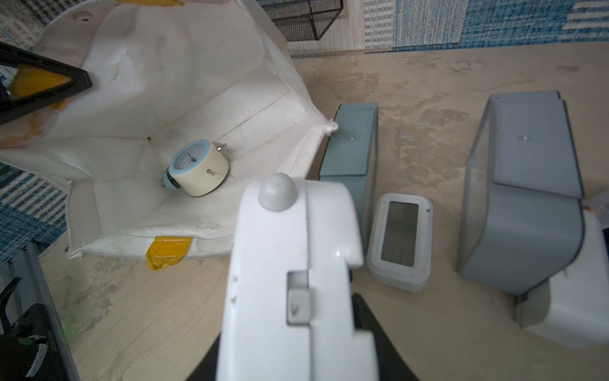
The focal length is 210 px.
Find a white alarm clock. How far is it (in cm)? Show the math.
Position in the image: (197, 170)
Edge pixels: (175, 155), (221, 183)
Size in the image = sqrt((221 - 175)^2 + (183 - 155)^2) = 54 px
Real size ≈ 9.1 cm
Depth = focal length * real size / size in the image = 210 * 9.1 / 54 = 35.4 cm
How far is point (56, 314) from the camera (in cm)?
33.3
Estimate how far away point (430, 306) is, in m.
0.20
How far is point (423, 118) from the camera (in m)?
0.34
